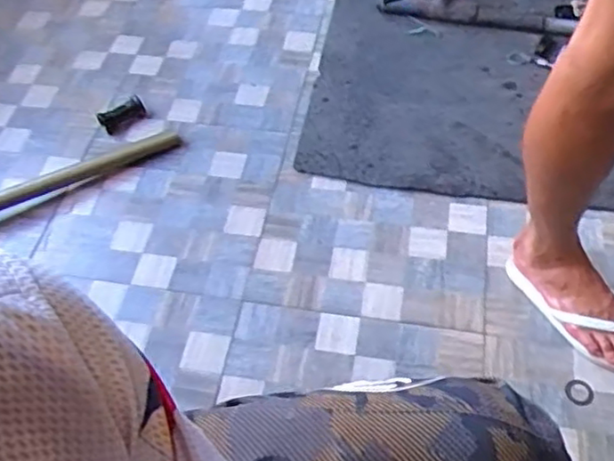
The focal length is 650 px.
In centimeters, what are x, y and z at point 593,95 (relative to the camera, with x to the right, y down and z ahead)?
(31.2, -14.7, 71.3)

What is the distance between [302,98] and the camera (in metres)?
1.363

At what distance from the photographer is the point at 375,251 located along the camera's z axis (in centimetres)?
114.9

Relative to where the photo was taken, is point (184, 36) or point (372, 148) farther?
point (184, 36)

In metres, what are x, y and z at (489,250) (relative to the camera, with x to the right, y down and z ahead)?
(0.316, 0.035, 1.131)

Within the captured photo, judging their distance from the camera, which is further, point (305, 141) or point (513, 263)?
point (305, 141)

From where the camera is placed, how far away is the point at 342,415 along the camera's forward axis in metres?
0.482

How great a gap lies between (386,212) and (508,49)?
1.715 ft

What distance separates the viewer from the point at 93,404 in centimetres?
25.0

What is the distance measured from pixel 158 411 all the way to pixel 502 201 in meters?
1.001

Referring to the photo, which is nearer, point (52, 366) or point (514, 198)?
point (52, 366)

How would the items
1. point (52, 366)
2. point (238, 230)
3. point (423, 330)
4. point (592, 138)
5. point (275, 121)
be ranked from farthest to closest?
point (275, 121)
point (238, 230)
point (423, 330)
point (592, 138)
point (52, 366)

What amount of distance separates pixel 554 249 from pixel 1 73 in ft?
4.014

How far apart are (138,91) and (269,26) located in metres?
0.342

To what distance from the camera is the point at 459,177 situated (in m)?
1.226

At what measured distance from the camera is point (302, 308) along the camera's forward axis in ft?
3.547

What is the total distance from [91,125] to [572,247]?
3.063 ft

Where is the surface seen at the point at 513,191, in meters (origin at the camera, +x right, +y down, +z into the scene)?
(0.380, -0.071, 1.207)

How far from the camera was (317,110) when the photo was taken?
134.4 cm

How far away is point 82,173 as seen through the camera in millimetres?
1255

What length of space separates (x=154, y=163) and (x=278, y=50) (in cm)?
40.5

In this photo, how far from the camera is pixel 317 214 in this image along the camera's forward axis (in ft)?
3.904

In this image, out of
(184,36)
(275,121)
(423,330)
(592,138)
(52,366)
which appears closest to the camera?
(52,366)
